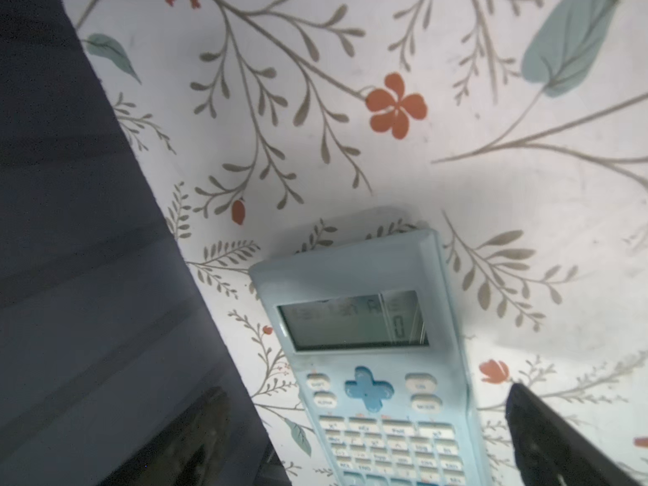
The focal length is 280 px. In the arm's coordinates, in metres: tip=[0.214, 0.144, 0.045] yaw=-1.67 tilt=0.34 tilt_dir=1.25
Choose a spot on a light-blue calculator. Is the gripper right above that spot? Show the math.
Light-blue calculator: pixel (371, 358)
Going straight down, the gripper lands at: (379, 357)
Error right in the image ~ -0.004 m
Error up in the image ~ -0.001 m
Image right, in the arm's axes = (cos(yaw), sin(yaw)) = (cos(-1.67), sin(-1.67)) = (-0.099, -0.995)
Image up, in the arm's axes = (-sin(yaw), cos(yaw)) = (0.995, -0.099)
Move = error right * image right + error up * image up = -0.004 * (-0.099, -0.995) + (-0.001) * (0.995, -0.099) = (-0.001, 0.004) m
New position = tip + move = (0.214, 0.144) + (-0.001, 0.004) = (0.213, 0.148) m
Distance to move = sqrt((-0.001)**2 + 0.004**2) = 0.004 m
Lined up (within 0.02 m)? 0.004 < 0.02, so yes
